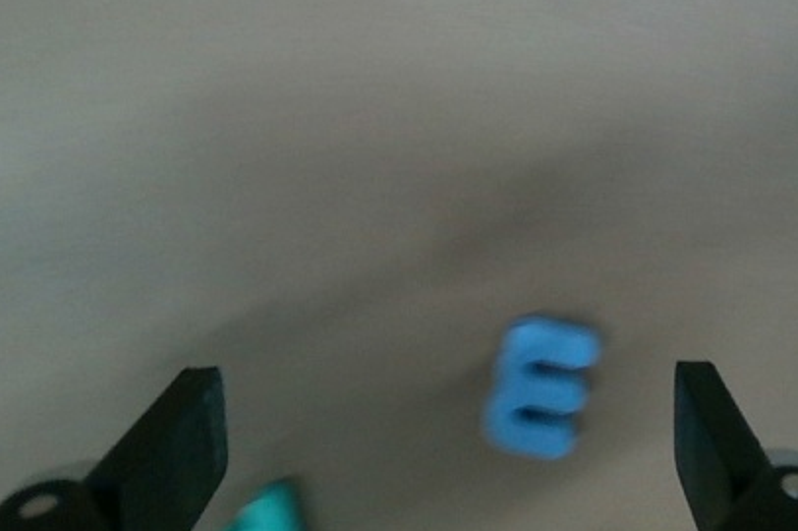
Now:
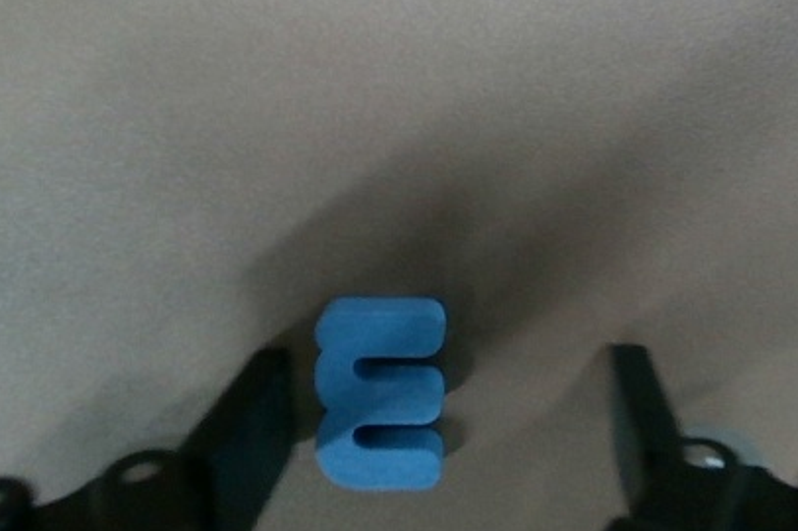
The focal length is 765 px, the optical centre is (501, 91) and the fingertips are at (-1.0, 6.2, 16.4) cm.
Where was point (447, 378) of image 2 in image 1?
[589, 384]
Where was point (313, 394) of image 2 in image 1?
[488, 379]
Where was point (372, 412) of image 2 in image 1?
[531, 399]
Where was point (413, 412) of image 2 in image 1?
[561, 403]
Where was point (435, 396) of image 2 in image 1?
[578, 395]
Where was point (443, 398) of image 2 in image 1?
[584, 397]
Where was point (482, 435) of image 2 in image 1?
[604, 426]
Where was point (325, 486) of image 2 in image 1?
[480, 445]
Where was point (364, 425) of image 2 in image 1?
[522, 407]
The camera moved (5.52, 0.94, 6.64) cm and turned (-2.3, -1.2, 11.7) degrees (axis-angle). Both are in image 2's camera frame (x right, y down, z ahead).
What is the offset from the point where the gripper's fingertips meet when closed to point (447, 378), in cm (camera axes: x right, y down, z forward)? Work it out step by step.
Same point in image 1: (589, 384)
Lens distortion: small
Corrected for the turn = (589, 384) rotated by (2.3, 1.2, -11.7) degrees = (658, 325)
Parallax in x = 658 - 447 = 211 px
Pixels from centre = 658 - 501 = 157 px
Depth = (focal length · move right - pixels from centre · move ahead) / parallax = (765 · 5.52 - 157 · 6.64) / 211 = (4222.8 - 1042.48) / 211 = 3180.32 / 211 = 15.1 cm
Right of the camera = (x - centre x) · depth / focal length = (447 - 501) · 15.1 / 765 = -1.1 cm
Down from the camera = (y - centre y) · depth / focal length = (378 - 91) · 15.1 / 765 = 5.7 cm
From the fingertips = (right, down, depth) - fingertips = (-1.1, 5.7, 15.1) - (-1.0, 6.2, 16.4) = (-0.1, -0.5, -1.3) cm
Between the fingers? yes
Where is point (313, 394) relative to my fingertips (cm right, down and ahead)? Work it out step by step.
Same point in image 1: (488, 379)
Lens distortion: small
Corrected for the turn = (488, 379) rotated by (2.3, 1.2, -11.7) degrees = (559, 340)
Parallax in x = 559 - 313 = 246 px
Pixels from centre = 559 - 501 = 58 px
Depth = (focal length · move right - pixels from centre · move ahead) / parallax = (765 · 5.52 - 58 · 6.64) / 246 = (4222.8 - 385.12) / 246 = 3837.68 / 246 = 15.6 cm
Right of the camera = (x - centre x) · depth / focal length = (313 - 501) · 15.6 / 765 = -3.8 cm
Down from the camera = (y - centre y) · depth / focal length = (394 - 91) · 15.6 / 765 = 6.2 cm
From the fingertips = (right, down, depth) - fingertips = (-3.8, 6.2, 15.6) - (-1.0, 6.2, 16.4) = (-2.8, 0.0, -0.8) cm
Between the fingers? maybe
